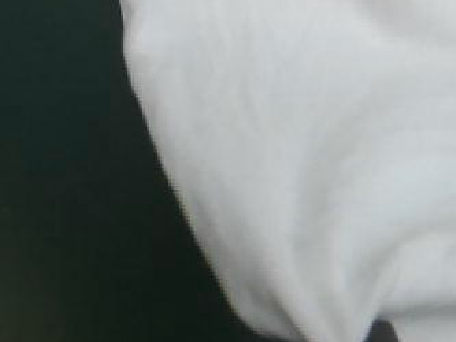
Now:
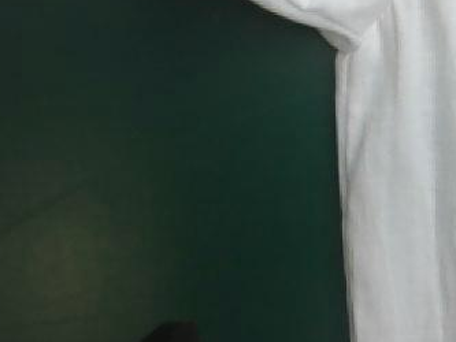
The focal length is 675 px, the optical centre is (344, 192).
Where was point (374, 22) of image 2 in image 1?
out of view
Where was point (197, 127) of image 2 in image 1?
out of view
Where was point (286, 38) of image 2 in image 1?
out of view
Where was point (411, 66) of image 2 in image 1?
out of view
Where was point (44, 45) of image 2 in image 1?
out of view
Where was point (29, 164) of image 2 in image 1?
out of view
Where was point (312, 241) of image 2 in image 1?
[86, 31]
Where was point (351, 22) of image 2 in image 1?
out of view
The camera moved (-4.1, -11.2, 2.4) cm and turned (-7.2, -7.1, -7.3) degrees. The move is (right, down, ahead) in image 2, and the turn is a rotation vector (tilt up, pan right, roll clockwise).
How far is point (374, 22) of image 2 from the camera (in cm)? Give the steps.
Same point in image 1: out of view, so can't triangulate
Depth by eye ≈ 20.4 cm
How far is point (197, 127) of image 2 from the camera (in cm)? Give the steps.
Same point in image 1: out of view, so can't triangulate
Depth by eye ≈ 21.1 cm
